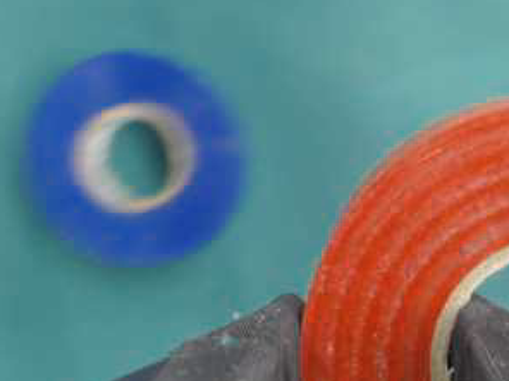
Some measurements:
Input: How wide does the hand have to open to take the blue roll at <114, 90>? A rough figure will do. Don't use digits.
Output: Eight centimetres
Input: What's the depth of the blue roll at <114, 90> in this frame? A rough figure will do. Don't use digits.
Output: Thirty-nine centimetres
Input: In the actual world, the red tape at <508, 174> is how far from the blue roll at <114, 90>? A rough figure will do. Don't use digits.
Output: Twenty-eight centimetres
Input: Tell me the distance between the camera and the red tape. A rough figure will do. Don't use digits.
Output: Fourteen centimetres
